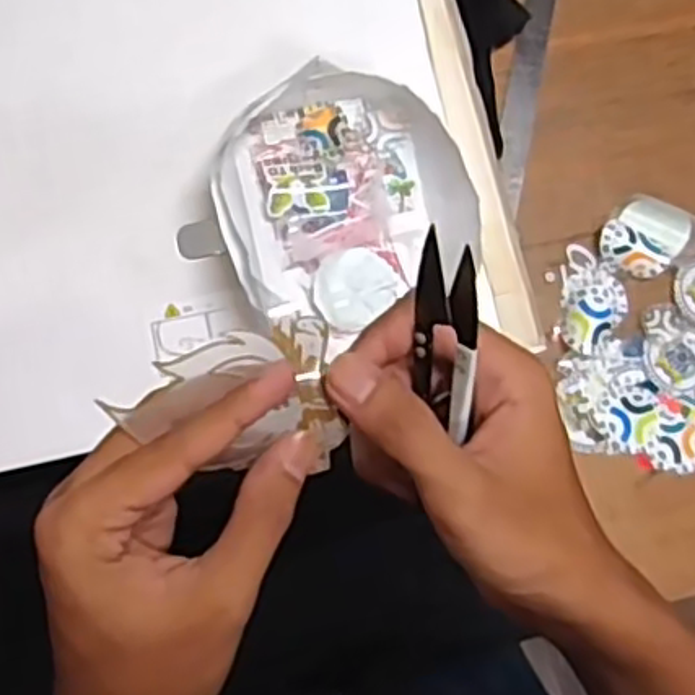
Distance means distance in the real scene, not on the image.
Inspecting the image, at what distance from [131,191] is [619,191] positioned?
17.80 inches

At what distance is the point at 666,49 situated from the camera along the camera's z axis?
85.7 centimetres

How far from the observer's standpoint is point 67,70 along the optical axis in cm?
60.1

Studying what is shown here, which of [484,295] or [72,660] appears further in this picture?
[484,295]

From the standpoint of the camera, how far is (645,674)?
13.81 inches

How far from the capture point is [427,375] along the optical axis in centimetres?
34.4

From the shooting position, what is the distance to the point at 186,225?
593 millimetres

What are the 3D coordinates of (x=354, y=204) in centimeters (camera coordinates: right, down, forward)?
(0.2, -9.5, 59.7)

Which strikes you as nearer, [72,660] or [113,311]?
[72,660]

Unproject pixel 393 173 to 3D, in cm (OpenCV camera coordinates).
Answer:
(2.8, -11.6, 60.5)

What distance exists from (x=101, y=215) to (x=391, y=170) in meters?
0.195

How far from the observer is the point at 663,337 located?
2.613 ft

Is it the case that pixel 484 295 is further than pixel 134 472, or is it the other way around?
pixel 484 295

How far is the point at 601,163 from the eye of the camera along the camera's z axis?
835 millimetres

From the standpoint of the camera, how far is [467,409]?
342 mm

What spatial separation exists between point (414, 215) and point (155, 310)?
18.2 centimetres

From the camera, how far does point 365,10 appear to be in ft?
2.065

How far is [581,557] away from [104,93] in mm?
442

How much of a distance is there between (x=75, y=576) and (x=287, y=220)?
0.337 meters

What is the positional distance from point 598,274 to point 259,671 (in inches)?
16.95

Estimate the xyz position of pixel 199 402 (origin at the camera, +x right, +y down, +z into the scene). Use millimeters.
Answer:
(-52, 19, 313)
